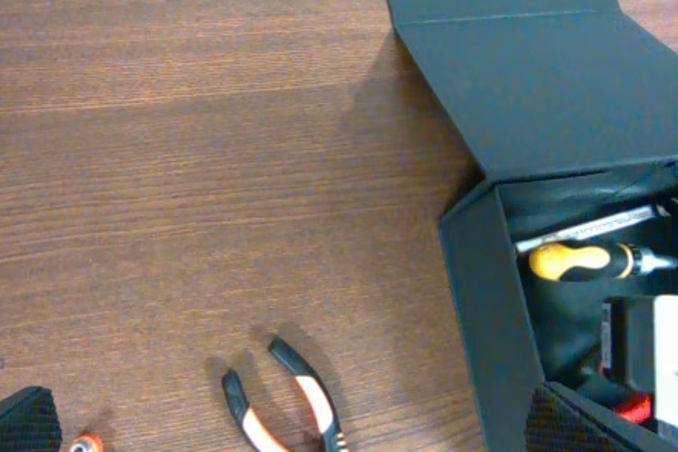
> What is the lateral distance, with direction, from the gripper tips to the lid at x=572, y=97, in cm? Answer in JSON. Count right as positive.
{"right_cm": 19.1}
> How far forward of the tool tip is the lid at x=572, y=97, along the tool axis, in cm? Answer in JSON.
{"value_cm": 27.8}
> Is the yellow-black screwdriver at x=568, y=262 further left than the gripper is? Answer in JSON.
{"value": false}
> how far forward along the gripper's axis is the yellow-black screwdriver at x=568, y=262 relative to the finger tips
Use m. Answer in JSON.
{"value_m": 0.218}
